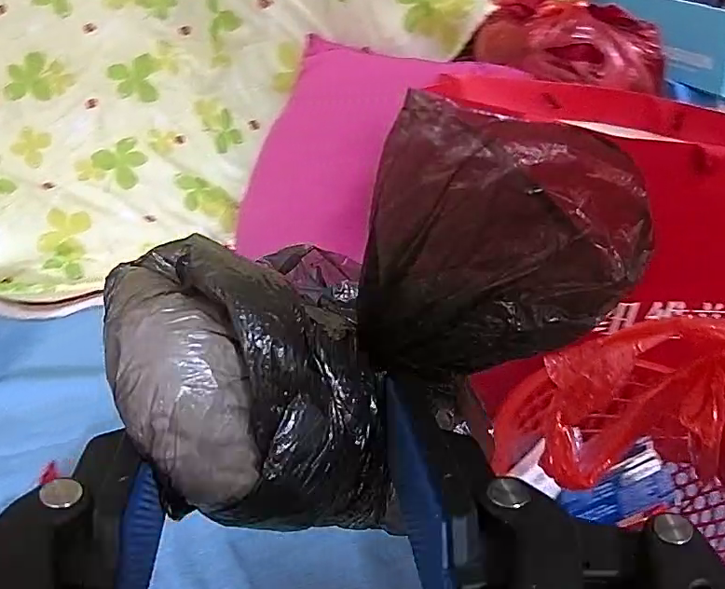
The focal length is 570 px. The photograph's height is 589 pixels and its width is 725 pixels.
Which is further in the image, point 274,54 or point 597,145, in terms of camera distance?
point 274,54

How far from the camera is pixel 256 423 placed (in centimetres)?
8.6

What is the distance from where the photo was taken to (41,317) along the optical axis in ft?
2.441

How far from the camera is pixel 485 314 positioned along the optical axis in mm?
99

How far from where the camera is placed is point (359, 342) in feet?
0.363

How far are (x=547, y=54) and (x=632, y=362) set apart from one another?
44.6 centimetres

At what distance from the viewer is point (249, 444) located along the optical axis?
8.5 centimetres

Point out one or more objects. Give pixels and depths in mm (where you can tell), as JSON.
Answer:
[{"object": "pink cushion", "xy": [325, 150], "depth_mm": 653}, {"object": "basket", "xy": [717, 523]}, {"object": "knotted black trash bag", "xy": [279, 383], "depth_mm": 92}, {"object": "red bag", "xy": [679, 402]}]

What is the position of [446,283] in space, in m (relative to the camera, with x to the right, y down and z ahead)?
(0.014, -0.002, 0.096)

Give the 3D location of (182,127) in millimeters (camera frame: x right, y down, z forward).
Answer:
(-326, -305, 976)

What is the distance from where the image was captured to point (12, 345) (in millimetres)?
668

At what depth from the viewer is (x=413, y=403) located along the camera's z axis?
10.2 cm

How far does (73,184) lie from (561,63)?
0.797 m

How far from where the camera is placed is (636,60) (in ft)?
1.771

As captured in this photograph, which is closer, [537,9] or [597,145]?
[597,145]

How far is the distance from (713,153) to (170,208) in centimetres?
84.1

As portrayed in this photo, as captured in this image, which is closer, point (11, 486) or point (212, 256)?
point (212, 256)

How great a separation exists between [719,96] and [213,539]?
73.1 centimetres
